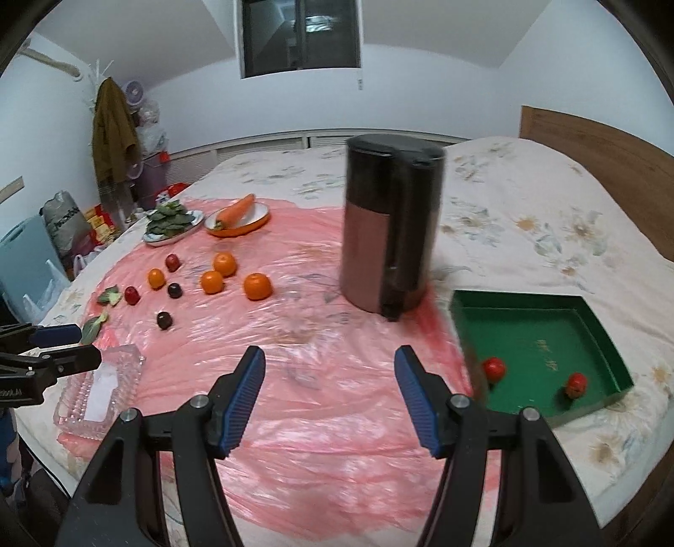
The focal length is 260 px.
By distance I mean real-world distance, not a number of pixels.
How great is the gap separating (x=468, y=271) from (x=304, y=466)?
40.4 cm

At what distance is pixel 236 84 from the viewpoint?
151.5 cm

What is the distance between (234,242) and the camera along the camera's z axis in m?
0.537

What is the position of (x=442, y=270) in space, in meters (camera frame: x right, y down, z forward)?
(0.201, -0.021, 0.434)

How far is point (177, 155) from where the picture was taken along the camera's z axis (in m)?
1.856

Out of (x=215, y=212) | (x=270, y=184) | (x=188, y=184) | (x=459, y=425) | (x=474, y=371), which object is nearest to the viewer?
(x=459, y=425)

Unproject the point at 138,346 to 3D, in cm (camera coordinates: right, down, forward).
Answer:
(-29.1, 9.8, 30.9)

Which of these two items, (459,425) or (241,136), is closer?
(459,425)

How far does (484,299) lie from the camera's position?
0.350 meters

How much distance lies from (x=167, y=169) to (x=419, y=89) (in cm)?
228.2

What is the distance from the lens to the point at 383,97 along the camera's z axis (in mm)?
1557

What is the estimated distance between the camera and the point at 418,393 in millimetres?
84

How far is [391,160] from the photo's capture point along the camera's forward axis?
247mm

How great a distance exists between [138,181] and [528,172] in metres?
2.555

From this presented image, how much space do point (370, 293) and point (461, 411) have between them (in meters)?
0.302

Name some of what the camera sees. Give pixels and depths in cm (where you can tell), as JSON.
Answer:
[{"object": "carrot plate", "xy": [238, 219], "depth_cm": 59.6}, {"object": "glass dish", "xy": [101, 387]}]

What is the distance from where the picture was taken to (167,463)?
0.171m

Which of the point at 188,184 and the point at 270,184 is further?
the point at 188,184
